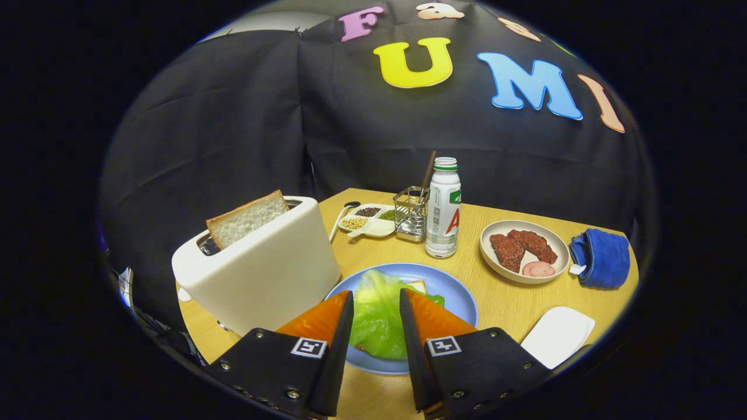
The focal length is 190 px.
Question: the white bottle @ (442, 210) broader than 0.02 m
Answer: Yes

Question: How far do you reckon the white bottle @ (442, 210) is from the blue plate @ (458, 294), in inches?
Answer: 6.3 in

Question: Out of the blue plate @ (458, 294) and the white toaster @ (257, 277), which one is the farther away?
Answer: The blue plate

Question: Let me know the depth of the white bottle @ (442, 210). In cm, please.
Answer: 30.5 cm

